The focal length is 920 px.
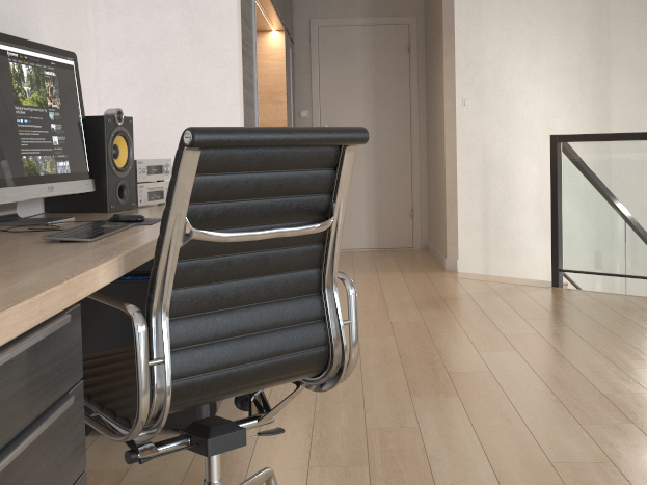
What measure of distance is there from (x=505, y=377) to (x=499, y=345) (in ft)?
2.00

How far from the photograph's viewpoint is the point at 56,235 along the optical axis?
2.13 meters

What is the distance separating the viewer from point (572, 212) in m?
5.97

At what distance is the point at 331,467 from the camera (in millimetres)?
2775

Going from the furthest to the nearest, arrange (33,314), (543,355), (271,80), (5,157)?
1. (271,80)
2. (543,355)
3. (5,157)
4. (33,314)

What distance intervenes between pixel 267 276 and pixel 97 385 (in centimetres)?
43

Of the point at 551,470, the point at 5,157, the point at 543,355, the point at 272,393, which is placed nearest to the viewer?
the point at 5,157

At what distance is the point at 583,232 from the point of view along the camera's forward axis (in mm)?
5925

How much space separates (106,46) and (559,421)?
2.33m

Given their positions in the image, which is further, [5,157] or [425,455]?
[425,455]

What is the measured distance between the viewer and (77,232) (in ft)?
7.26

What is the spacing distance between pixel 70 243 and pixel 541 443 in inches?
65.3

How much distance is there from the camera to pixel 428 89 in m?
8.09

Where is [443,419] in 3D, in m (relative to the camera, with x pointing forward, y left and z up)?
(3.23, -0.42, -0.61)

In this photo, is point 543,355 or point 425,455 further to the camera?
point 543,355

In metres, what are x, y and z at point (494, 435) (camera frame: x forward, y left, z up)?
(3.04, -0.56, -0.63)

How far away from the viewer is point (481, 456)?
284 cm

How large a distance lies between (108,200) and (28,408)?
6.18ft

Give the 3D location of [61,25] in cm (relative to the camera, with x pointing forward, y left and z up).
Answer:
(338, 97, 80)

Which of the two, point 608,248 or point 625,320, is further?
point 608,248

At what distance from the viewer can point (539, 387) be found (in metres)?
3.61

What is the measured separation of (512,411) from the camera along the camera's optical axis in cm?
330

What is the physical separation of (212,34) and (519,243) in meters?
4.25
